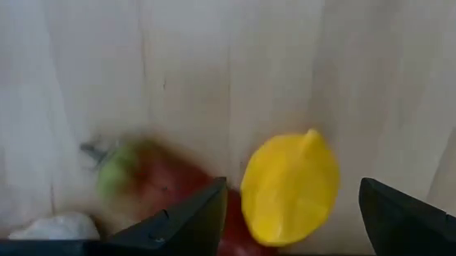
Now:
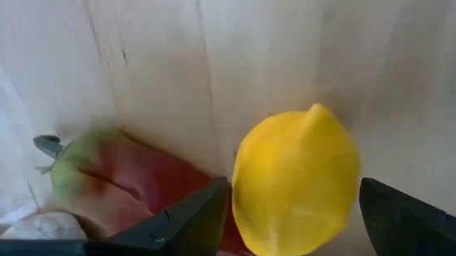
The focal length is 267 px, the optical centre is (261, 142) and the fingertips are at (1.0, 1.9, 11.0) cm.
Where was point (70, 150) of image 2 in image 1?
[117, 157]
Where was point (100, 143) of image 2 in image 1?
[140, 152]
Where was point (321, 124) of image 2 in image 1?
[315, 144]
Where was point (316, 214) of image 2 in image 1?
[312, 205]
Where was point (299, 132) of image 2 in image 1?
[299, 150]
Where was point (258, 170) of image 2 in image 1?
[267, 177]
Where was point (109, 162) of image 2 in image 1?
[148, 167]
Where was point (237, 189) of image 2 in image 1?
[246, 190]
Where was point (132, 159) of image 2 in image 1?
[165, 165]
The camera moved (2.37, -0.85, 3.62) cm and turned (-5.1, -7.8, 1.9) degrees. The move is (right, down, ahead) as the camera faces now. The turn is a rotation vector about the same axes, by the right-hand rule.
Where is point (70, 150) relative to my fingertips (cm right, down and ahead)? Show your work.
Match in image 1: (117, 157)
Lens distortion: small
Corrected for the turn = (117, 157) rotated by (5.1, 7.8, -1.9) degrees = (161, 137)
Shift in x = 161 - 70 = 91 px
Pixels from centre = 161 - 261 = -100 px
Depth = (focal length * move right - pixels from centre * move ahead) / shift = (267 * 2.37 - (-100) * 3.62) / 91 = (632.79 - (-362)) / 91 = 994.79 / 91 = 10.9 cm
Right of the camera = (x - centre x) * depth / focal length = (70 - 261) * 10.9 / 267 = -7.8 cm
Down from the camera = (y - centre y) * depth / focal length = (150 - 142) * 10.9 / 267 = 0.3 cm
From the fingertips = (right, down, depth) - fingertips = (-7.8, 0.3, 10.9) - (1.0, 1.9, 11.0) = (-8.8, -1.6, -0.1) cm
If I closed now, would that point be between the fingertips? no
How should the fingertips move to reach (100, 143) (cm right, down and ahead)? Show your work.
Match in image 1: (140, 152)
Lens distortion: small
Corrected for the turn = (140, 152) rotated by (5.1, 7.8, -1.9) degrees = (182, 132)
Shift in x = 182 - 100 = 82 px
Pixels from centre = 182 - 261 = -79 px
Depth = (focal length * move right - pixels from centre * move ahead) / shift = (267 * 2.37 - (-79) * 3.62) / 82 = (632.79 - (-285.98)) / 82 = 918.77 / 82 = 11.2 cm
Right of the camera = (x - centre x) * depth / focal length = (100 - 261) * 11.2 / 267 = -6.8 cm
Down from the camera = (y - centre y) * depth / focal length = (143 - 142) * 11.2 / 267 = 0.0 cm
From the fingertips = (right, down, depth) - fingertips = (-6.8, 0.0, 11.2) - (1.0, 1.9, 11.0) = (-7.8, -1.9, 0.2) cm
If I closed now, would that point be between the fingertips? no
